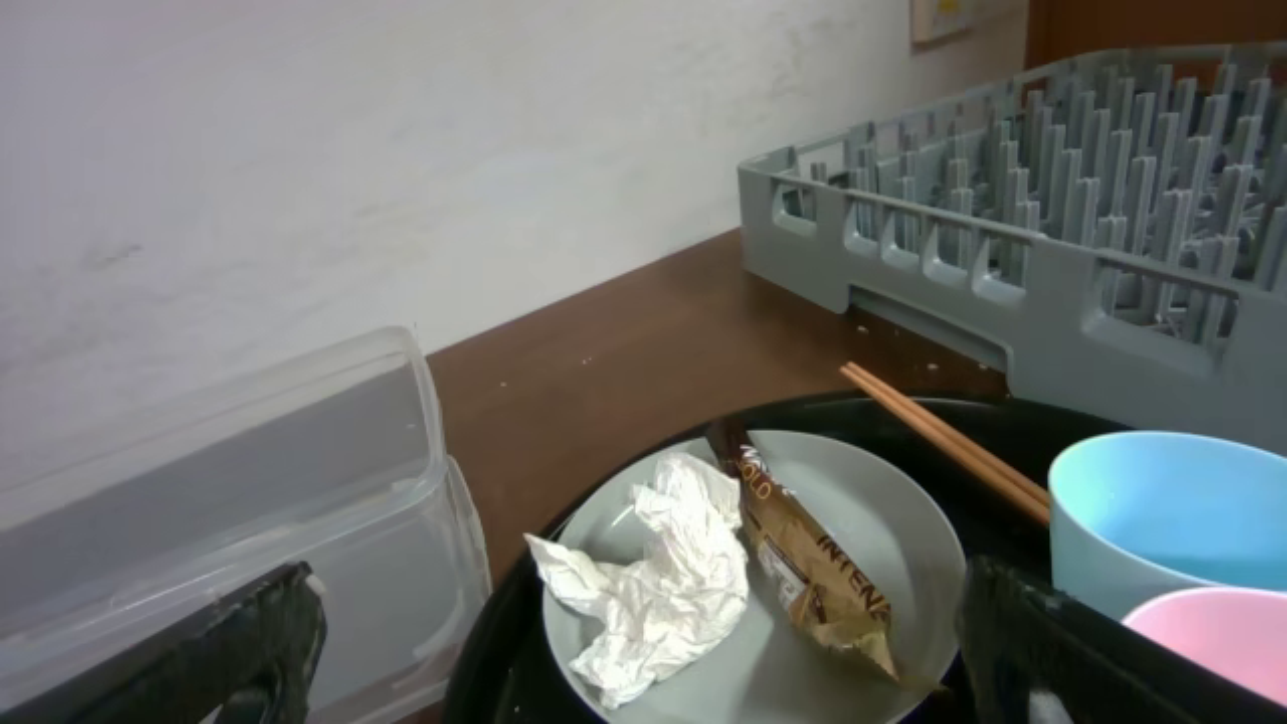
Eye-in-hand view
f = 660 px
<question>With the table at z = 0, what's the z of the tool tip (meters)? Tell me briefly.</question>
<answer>The drop is 0.180 m.</answer>
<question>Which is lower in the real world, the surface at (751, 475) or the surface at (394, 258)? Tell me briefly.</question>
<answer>The surface at (751, 475) is lower.</answer>
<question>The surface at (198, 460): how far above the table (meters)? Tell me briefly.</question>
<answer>Its height is 0.068 m.</answer>
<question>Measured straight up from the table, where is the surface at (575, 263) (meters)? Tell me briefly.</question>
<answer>Its height is 0.030 m.</answer>
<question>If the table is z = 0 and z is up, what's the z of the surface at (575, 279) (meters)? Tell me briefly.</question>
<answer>It's 0.015 m up.</answer>
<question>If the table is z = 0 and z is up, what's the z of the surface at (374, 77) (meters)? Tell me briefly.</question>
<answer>Its height is 0.242 m.</answer>
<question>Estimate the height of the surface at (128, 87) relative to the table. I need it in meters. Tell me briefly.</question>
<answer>It's 0.272 m up.</answer>
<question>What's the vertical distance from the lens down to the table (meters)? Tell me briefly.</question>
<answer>It's 0.255 m up.</answer>
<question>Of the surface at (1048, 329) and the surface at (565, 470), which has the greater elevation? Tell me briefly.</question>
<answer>It's the surface at (1048, 329).</answer>
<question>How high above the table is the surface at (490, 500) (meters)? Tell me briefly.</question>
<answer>It's 0.000 m up.</answer>
